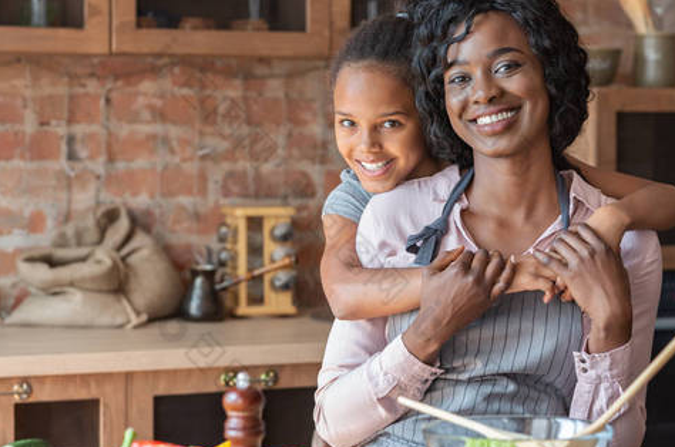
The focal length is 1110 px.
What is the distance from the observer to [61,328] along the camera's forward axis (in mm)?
3080

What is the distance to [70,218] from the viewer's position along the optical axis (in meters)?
3.37

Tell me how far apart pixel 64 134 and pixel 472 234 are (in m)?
1.91

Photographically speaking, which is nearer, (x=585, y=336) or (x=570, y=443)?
(x=570, y=443)

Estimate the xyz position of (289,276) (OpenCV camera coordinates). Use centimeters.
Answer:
(-14, 16, 331)

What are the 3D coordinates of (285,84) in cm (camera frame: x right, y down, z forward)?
(-16, -44, 353)

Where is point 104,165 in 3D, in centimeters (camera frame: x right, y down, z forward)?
(-71, -18, 339)

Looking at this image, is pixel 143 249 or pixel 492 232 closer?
pixel 492 232

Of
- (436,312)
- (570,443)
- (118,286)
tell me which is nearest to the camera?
(570,443)

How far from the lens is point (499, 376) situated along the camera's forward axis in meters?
1.68

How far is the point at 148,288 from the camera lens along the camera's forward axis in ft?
10.5

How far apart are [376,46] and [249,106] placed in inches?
59.9

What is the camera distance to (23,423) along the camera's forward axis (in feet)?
8.92

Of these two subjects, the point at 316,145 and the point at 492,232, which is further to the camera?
the point at 316,145

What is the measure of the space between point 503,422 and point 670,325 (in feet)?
6.36

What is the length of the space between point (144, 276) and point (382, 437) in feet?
5.33

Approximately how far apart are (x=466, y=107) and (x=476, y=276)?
269mm

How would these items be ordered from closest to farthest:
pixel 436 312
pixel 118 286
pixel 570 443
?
pixel 570 443
pixel 436 312
pixel 118 286

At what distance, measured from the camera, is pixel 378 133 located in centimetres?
200

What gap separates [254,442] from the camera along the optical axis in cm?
119

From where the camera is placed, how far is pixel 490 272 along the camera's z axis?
5.27 ft

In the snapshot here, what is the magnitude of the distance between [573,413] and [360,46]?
772 mm

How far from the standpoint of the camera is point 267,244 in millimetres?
3379
